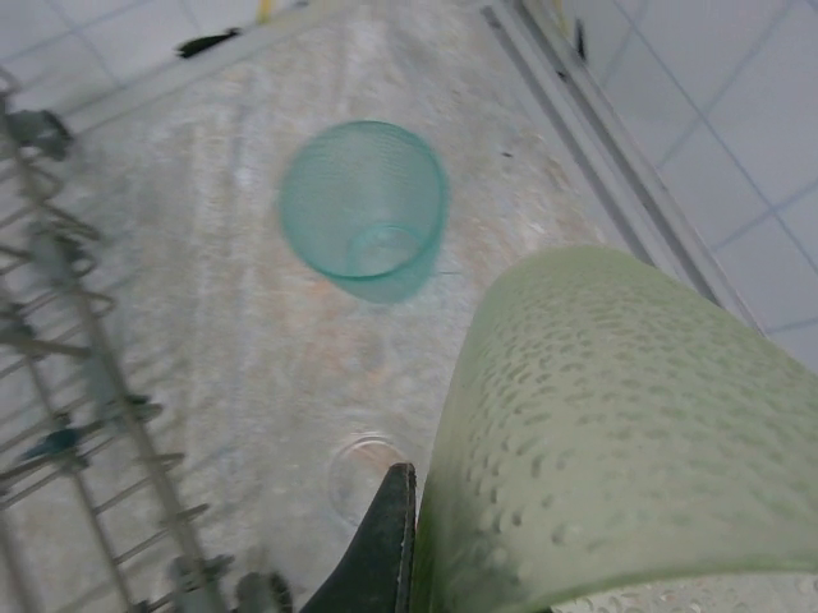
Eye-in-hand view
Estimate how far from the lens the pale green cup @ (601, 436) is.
5.9 centimetres

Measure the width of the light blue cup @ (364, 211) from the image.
7.7 centimetres

